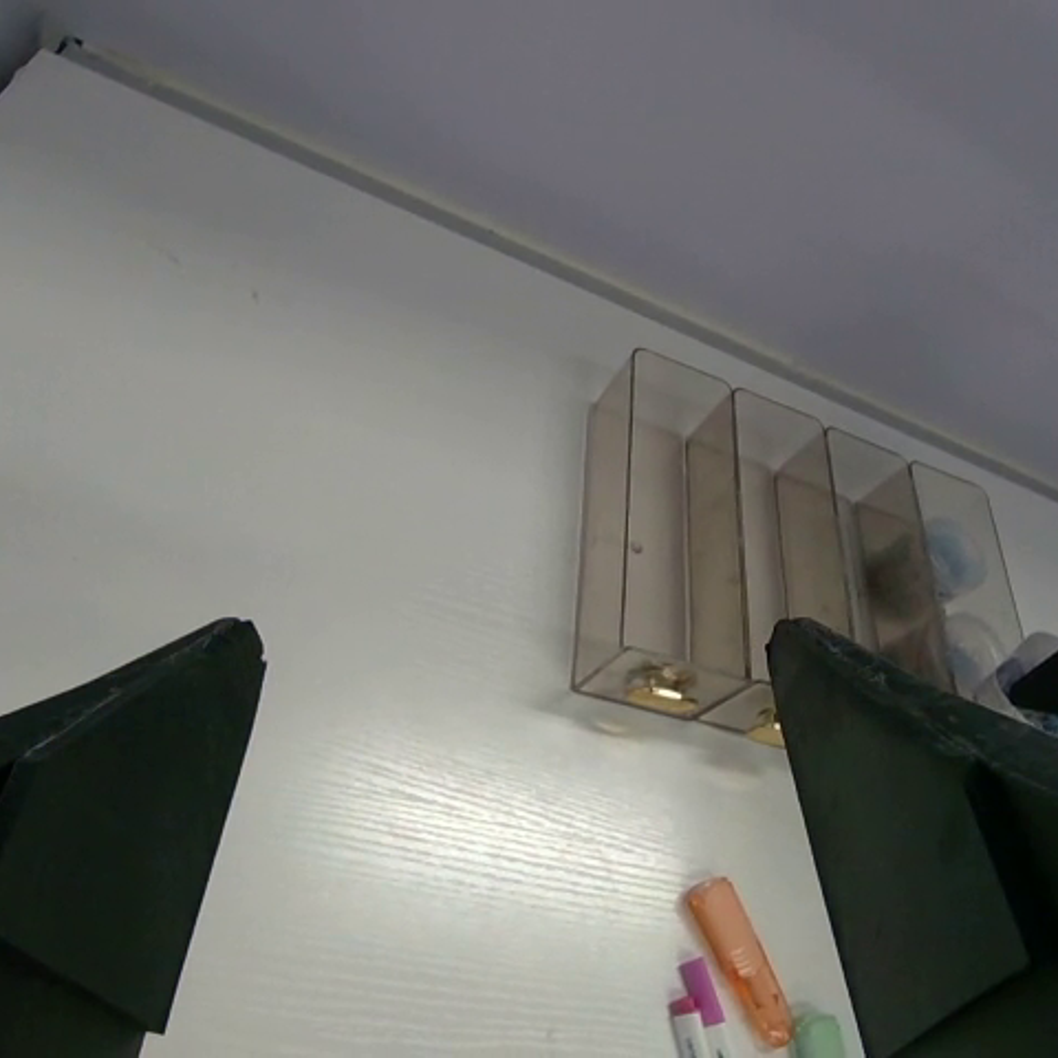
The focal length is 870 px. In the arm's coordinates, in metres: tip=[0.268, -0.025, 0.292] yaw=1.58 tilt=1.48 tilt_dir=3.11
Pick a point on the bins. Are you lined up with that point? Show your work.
Bins: at (717, 554)
Going straight down, the gripper lands at: (267, 912)
Error right in the picture ≈ 0.238 m
Error up in the picture ≈ 0.227 m
Picture right, in the arm's axes = (cos(yaw), sin(yaw)) = (cos(1.58), sin(1.58)) = (-0.009, 1.000)
Picture up, in the arm's axes = (-sin(yaw), cos(yaw)) = (-1.000, -0.009)
Move = error right × picture right + error up × picture up = 0.238 × (-0.009, 1.000) + 0.227 × (-1.000, -0.009) = (-0.229, 0.236) m
Goal = tip + move = (0.268, -0.025) + (-0.229, 0.236) = (0.039, 0.211) m
Length of the move = √((-0.229)² + 0.236²) = 0.329 m
Lined up (within 0.02 m)? 0.329 ≥ 0.02, so no
